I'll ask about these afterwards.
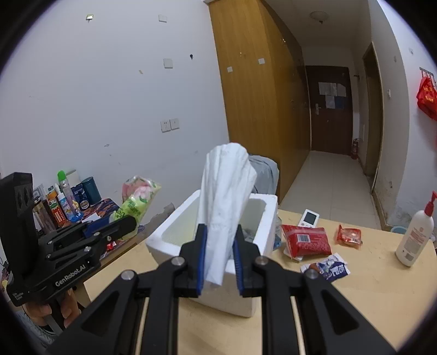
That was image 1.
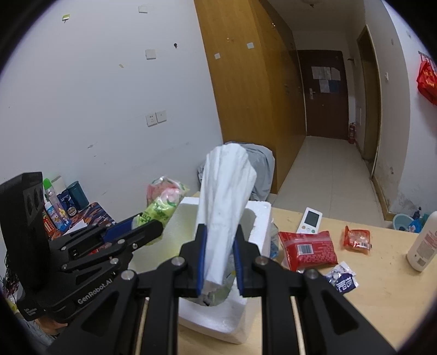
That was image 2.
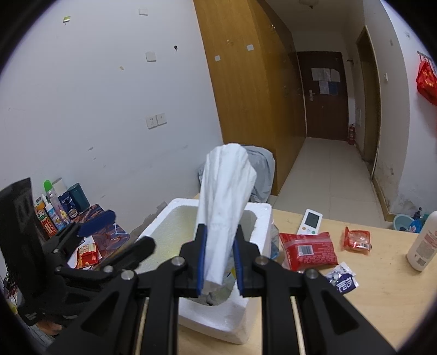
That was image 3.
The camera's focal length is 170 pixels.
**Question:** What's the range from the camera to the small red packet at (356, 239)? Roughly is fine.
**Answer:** Roughly 26 centimeters.

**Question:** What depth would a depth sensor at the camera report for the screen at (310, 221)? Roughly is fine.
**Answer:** Around 36 centimeters.

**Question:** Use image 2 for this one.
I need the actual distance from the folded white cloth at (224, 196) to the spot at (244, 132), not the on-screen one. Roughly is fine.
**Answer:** Somewhere around 160 centimeters.

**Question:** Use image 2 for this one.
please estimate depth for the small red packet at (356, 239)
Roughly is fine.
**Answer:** Somewhere near 26 centimeters.

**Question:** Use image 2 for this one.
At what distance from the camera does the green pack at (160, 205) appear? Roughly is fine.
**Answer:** It's roughly 16 centimeters from the lens.

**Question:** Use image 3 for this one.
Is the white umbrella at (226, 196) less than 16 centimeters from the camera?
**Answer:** yes

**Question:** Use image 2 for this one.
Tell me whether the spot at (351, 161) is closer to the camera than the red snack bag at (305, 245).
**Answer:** no

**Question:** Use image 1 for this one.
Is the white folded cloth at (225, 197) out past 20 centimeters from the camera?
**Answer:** no

